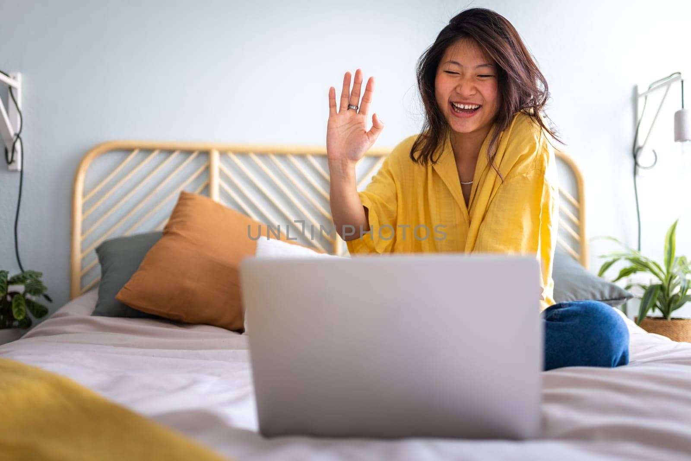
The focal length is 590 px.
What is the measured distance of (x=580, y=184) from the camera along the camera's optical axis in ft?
7.93

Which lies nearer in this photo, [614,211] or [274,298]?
[274,298]

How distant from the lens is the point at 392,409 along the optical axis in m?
0.58

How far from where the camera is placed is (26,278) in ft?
6.72

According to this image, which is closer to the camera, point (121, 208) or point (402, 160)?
point (402, 160)

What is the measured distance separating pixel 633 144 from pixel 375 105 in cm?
109

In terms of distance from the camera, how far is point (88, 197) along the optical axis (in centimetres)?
226

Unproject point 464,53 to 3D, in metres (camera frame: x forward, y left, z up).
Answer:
(1.37, -0.27, 0.41)

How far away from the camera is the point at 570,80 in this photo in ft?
8.17

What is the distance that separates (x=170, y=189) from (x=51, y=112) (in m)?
0.53

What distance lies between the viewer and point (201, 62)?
2357 millimetres

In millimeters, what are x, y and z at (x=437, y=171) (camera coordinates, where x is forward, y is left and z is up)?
(1429, -221, 142)

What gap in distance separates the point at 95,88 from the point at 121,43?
0.67 ft

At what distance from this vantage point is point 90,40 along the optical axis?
2.30m

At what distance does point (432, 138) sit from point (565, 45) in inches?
53.3

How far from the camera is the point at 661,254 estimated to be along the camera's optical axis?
8.13 ft

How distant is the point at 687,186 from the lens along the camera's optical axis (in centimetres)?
250

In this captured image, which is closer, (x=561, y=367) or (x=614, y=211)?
(x=561, y=367)

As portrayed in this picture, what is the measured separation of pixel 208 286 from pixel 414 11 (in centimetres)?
146

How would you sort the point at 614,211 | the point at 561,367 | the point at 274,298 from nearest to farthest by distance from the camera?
the point at 274,298 < the point at 561,367 < the point at 614,211

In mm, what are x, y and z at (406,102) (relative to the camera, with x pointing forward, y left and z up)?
(2447, -250, 529)

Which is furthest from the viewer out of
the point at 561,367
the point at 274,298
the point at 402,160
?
the point at 402,160

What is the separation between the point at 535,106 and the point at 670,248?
117 cm
